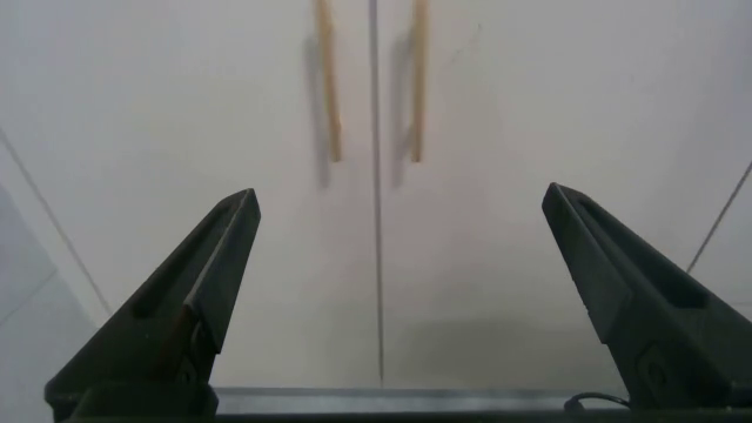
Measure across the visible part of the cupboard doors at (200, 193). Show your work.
True size ≈ 36.8 cm
Edge pixels: (41, 193), (371, 193)
Size in the image = 371 - 41 = 330 px
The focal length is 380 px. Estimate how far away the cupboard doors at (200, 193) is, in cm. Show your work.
Distance = focal length × true size / size in the image = 380 × 36.8 / 330 = 42.4 cm
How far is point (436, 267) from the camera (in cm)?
50.3
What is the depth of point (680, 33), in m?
0.334
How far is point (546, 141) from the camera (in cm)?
39.6
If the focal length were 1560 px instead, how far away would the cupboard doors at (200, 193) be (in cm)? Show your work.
Distance = focal length × true size / size in the image = 1560 × 36.8 / 330 = 174.0 cm
